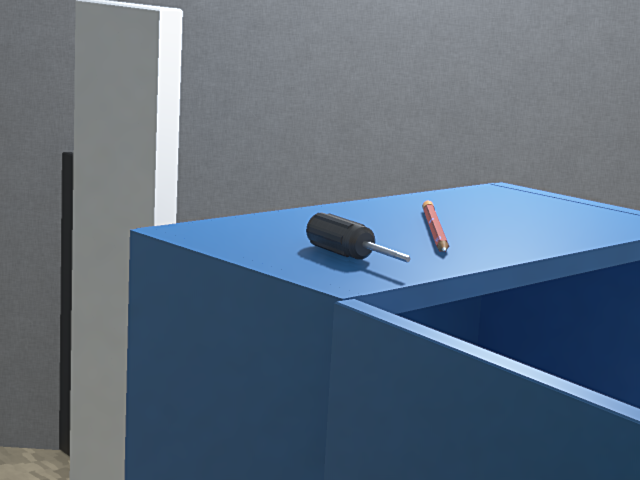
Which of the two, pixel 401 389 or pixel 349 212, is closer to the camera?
pixel 401 389

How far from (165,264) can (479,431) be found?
0.28m

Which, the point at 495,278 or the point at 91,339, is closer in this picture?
the point at 495,278

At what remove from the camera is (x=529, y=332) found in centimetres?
107.5

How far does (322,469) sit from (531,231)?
272 millimetres

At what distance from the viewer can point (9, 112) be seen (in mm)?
3608

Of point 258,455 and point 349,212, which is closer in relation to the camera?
point 258,455

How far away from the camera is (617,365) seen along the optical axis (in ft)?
3.33

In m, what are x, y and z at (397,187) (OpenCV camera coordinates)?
(0.223, -0.151, 3.628)

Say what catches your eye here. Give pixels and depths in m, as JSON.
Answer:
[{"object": "screwdriver", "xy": [346, 237], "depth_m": 0.778}]

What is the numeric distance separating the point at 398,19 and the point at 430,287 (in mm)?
2860

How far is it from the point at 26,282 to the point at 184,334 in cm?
301.7

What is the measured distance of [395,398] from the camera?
2.144ft

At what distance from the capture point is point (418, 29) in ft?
11.58

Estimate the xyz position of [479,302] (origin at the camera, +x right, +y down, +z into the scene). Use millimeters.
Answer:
(140, 55, 1109)

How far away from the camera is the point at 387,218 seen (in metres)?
0.92

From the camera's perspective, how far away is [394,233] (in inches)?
34.20

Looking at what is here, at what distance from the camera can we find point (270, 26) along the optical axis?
3538mm
